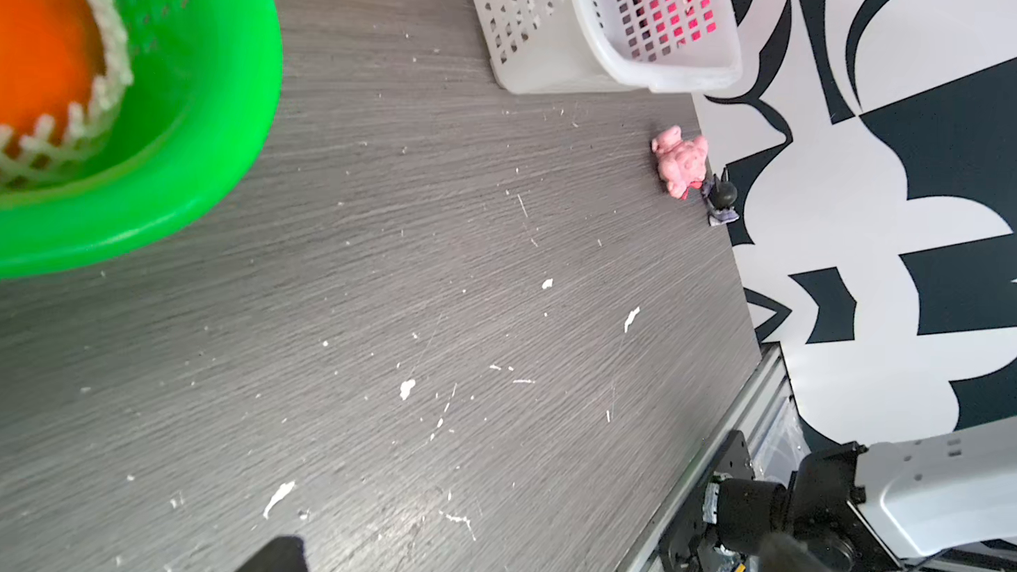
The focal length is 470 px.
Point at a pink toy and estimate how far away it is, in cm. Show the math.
Position in the image: (681, 156)
Edges: (658, 168), (707, 154)
Apparent size = √((707 − 658)² + (168 − 154)²) = 51 px
Real size ≈ 5.3 cm
Distance from the camera = focal length × real size ÷ apparent size = 470 × 5.3 ÷ 51 = 48.8 cm
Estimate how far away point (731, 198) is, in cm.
56.9
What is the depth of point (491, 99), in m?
0.338
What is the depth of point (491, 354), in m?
0.301
